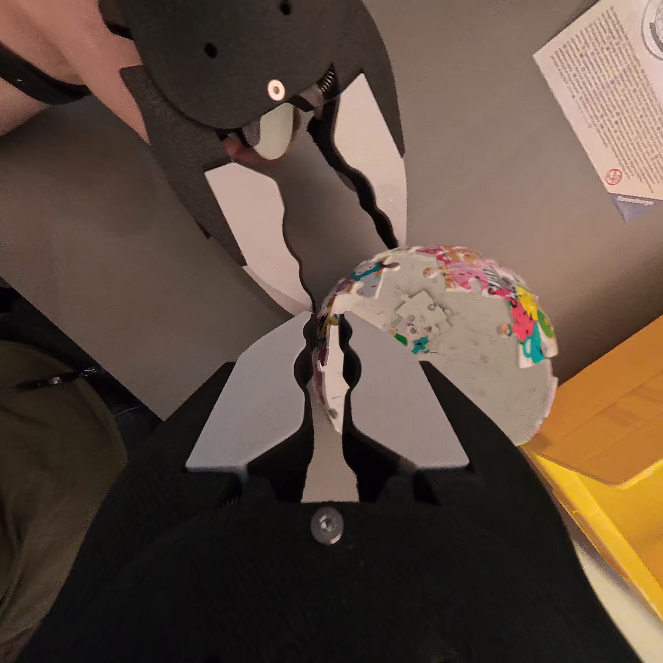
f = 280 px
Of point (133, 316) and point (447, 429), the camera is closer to point (447, 429).
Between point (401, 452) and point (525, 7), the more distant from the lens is point (525, 7).
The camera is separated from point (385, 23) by 20.4 cm.
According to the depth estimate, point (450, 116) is 21.3 cm from the camera.
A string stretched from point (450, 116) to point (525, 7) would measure 8.6 cm.
